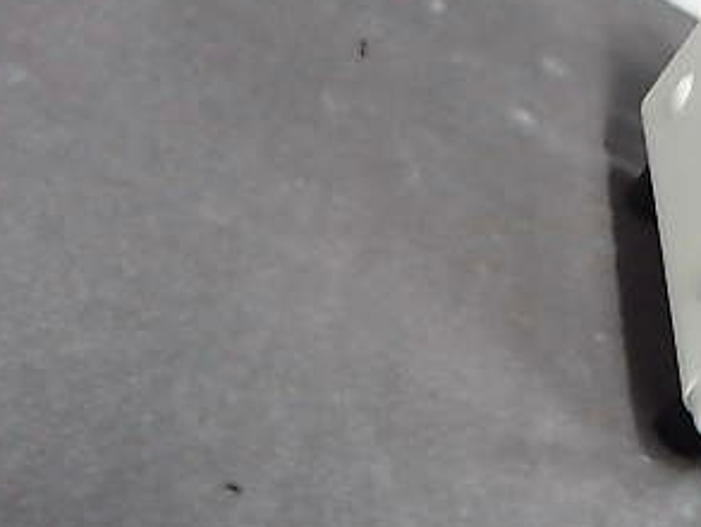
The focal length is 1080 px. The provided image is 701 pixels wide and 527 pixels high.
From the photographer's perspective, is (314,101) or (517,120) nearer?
(314,101)

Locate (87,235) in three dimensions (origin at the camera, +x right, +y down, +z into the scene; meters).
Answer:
(-0.070, -0.007, 0.311)

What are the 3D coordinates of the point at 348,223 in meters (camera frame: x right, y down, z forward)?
(-0.001, -0.013, 0.367)

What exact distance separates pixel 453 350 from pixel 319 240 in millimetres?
56

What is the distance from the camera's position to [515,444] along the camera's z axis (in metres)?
0.321

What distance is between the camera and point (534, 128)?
0.485 metres

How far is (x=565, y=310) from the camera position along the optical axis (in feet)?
1.266

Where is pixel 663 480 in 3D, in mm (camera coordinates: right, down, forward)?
(100, 70, 337)

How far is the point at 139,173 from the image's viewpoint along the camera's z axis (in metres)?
0.340

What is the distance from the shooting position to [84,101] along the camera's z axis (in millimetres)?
355

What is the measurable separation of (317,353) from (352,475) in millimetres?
43

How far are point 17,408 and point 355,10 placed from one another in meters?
0.281

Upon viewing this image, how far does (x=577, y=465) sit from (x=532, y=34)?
0.299 metres

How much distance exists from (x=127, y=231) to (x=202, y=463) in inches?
3.19

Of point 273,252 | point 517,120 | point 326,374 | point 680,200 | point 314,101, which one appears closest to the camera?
point 326,374

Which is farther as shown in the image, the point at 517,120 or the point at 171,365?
the point at 517,120

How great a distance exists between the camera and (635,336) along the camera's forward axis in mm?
394

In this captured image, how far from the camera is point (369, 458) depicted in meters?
0.292

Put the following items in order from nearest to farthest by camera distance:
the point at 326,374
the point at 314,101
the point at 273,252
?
1. the point at 326,374
2. the point at 273,252
3. the point at 314,101

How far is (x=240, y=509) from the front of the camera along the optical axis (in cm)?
26.3

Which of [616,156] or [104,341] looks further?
[616,156]

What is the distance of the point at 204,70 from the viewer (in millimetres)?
397

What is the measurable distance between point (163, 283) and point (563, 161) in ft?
0.733
